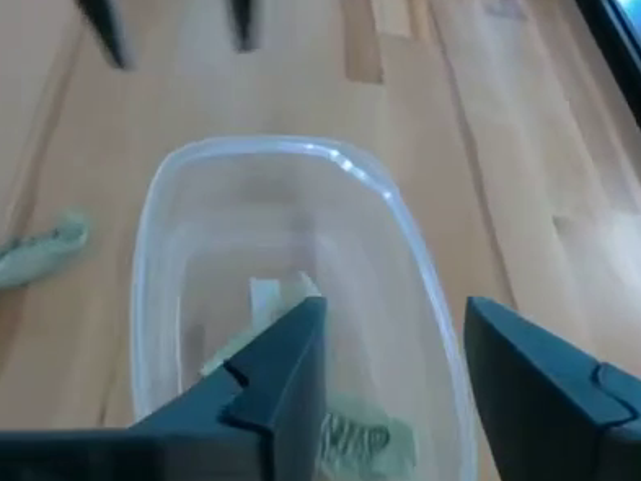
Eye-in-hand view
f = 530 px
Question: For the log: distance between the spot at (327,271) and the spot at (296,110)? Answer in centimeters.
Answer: 9.9 cm

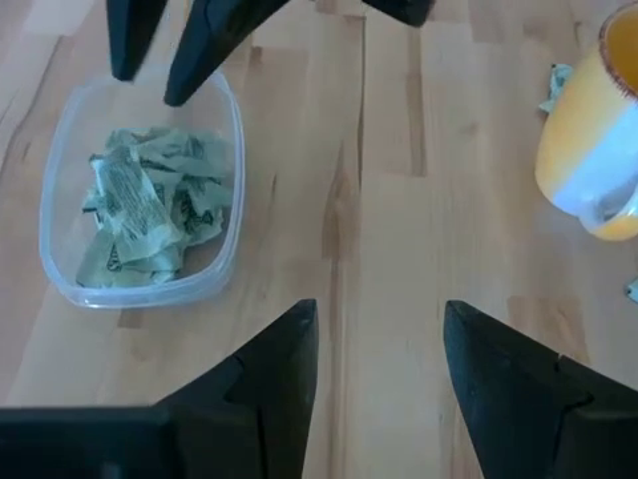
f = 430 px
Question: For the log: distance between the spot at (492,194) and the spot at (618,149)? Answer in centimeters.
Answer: 8.6 cm

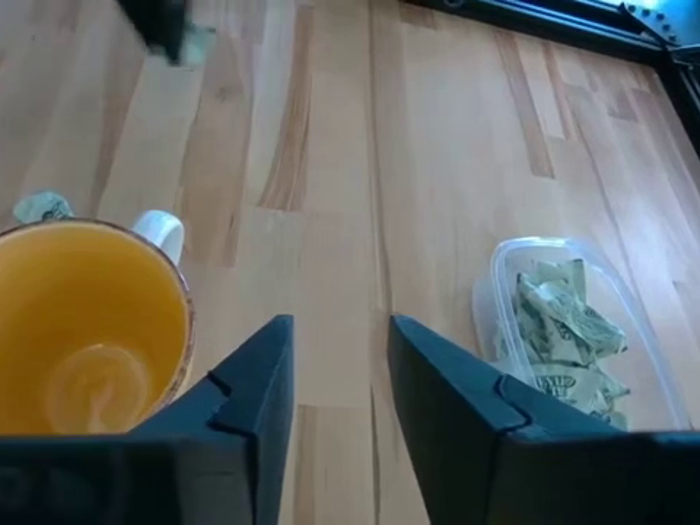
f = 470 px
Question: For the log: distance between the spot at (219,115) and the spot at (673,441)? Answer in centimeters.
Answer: 35.0 cm

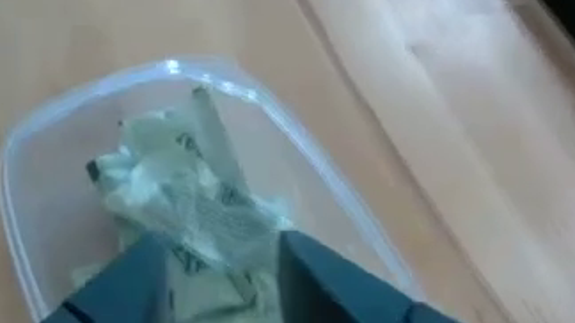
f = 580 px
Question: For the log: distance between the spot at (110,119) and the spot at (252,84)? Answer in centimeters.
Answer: 8.4 cm

